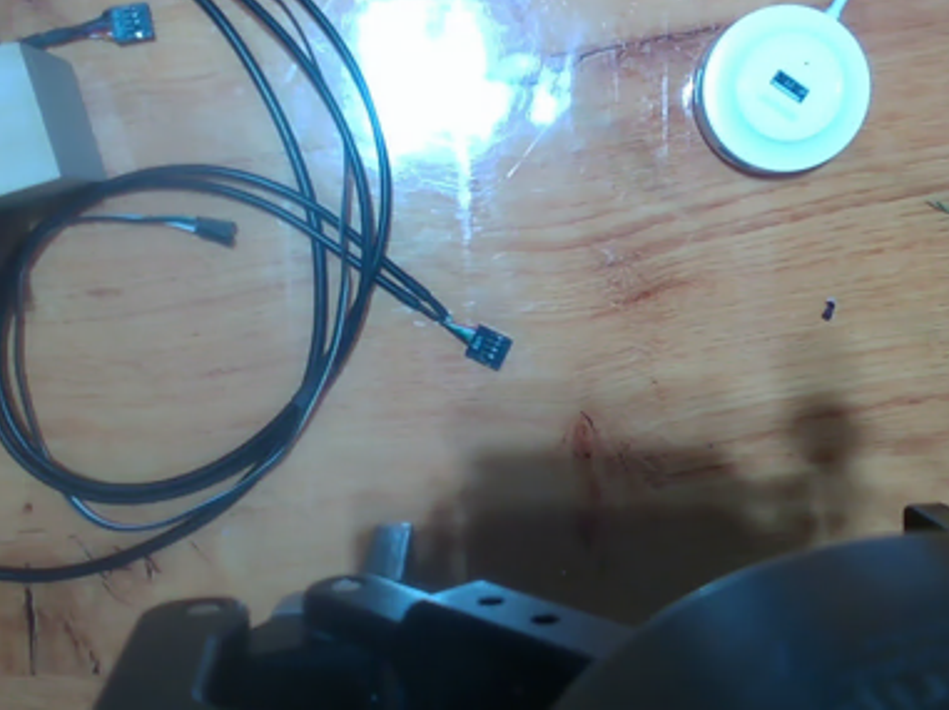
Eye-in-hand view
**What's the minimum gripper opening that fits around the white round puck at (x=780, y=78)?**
6.1 cm

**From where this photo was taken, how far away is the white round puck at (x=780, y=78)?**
40.2 cm

